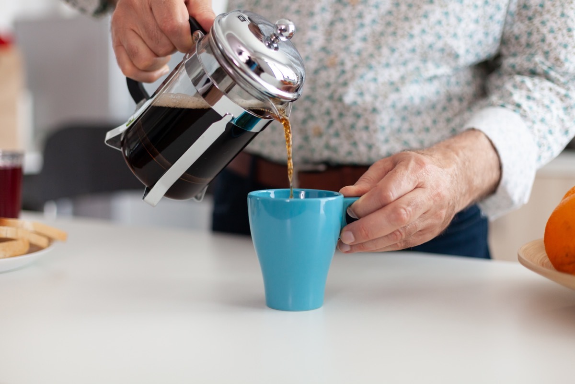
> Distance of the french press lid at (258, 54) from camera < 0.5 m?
No
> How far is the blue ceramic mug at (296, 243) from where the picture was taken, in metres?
Close to 0.748 m.
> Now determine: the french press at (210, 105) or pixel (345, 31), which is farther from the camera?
The farther one is pixel (345, 31).
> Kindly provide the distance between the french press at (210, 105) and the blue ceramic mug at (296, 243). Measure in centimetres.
approx 14.0 cm
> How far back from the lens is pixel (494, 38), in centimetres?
That's 105.0 cm.
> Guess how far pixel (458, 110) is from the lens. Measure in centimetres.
Pixel (458, 110) sits about 108.2 cm away.
